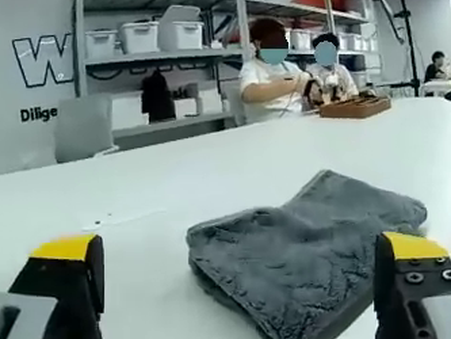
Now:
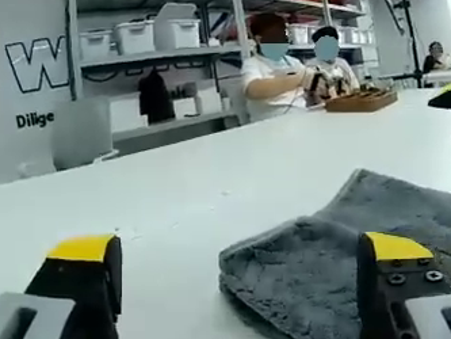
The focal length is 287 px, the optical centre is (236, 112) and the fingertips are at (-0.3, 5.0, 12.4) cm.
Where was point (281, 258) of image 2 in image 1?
[238, 238]
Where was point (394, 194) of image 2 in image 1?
[352, 193]
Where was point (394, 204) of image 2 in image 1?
[350, 202]
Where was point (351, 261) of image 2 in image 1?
[299, 245]
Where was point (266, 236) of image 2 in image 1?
[228, 219]
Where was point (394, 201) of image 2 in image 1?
[351, 199]
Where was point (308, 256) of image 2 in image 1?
[261, 238]
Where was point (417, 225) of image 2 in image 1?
[363, 221]
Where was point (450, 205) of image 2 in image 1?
[401, 206]
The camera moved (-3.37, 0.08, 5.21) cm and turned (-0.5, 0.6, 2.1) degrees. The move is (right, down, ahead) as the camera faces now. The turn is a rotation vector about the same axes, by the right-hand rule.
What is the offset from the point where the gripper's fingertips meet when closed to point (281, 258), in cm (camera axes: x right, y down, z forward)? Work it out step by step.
In image 1: (238, 238)
Lens distortion: too large to triangulate
Depth by eye ≈ 21.5 cm
Right of the camera ≈ 3.7 cm
Down from the camera ≈ 12.2 cm
From the fingertips = (right, down, depth) − fingertips = (3.7, 12.2, 21.5) − (-0.3, 5.0, 12.4) = (4.0, 7.2, 9.1) cm
Between the fingers? no
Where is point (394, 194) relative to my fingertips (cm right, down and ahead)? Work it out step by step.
In image 1: (352, 193)
Lens distortion: too large to triangulate
Depth by eye ≈ 28.4 cm
Right of the camera ≈ 18.2 cm
Down from the camera ≈ 9.5 cm
From the fingertips = (right, down, depth) − fingertips = (18.2, 9.5, 28.4) − (-0.3, 5.0, 12.4) = (18.5, 4.5, 16.0) cm
Between the fingers? no
